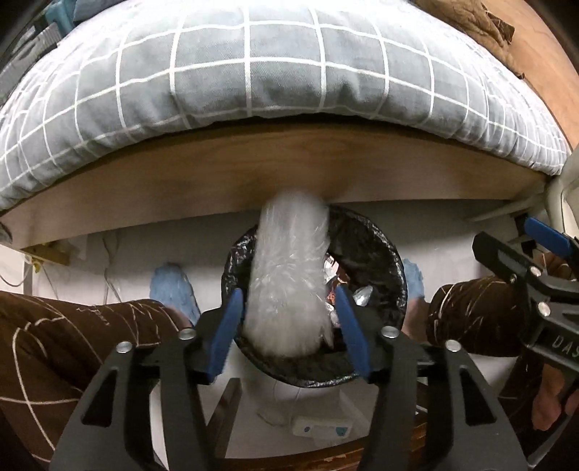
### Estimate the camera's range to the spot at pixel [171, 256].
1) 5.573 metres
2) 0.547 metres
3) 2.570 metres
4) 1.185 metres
2

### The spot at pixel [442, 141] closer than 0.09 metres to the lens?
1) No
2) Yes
1

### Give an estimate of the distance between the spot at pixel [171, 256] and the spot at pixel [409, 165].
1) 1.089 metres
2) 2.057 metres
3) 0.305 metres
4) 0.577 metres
4

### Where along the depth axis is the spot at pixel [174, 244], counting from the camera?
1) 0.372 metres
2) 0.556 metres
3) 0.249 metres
2

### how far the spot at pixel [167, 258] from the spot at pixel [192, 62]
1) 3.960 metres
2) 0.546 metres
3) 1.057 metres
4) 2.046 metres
2

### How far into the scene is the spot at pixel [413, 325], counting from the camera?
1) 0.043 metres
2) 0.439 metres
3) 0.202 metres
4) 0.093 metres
2

